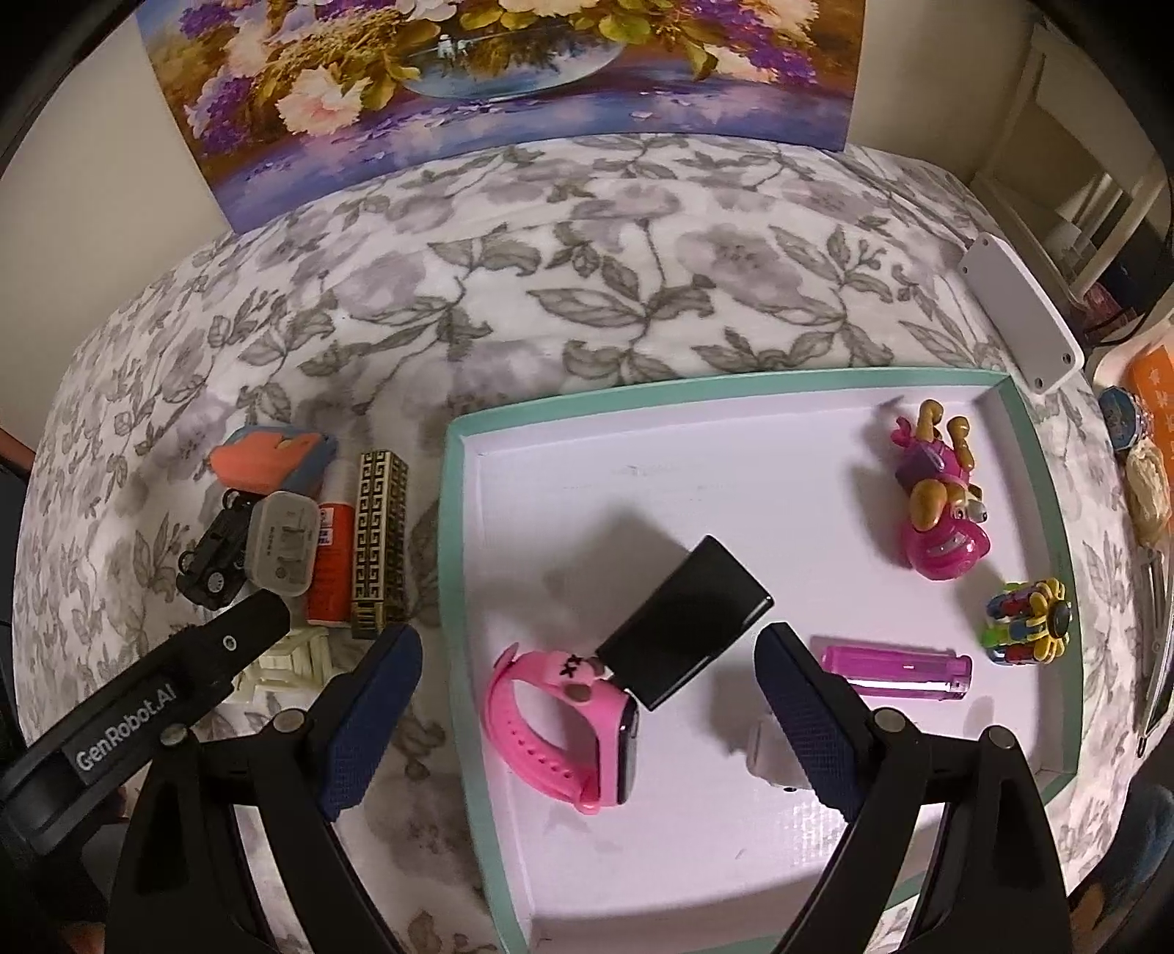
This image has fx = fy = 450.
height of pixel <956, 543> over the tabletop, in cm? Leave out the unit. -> 3.7
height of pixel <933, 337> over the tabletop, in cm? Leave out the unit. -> 0.0
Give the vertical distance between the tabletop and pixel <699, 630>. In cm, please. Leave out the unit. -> 4.1
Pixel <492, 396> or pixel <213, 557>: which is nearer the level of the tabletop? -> pixel <492, 396>
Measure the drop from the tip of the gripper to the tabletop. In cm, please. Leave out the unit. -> 4.1
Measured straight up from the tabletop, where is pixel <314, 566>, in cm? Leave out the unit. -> 1.9
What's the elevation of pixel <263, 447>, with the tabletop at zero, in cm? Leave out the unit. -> 2.3
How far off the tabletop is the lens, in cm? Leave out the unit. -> 17.5
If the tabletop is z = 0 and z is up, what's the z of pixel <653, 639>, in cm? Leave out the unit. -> 4.0
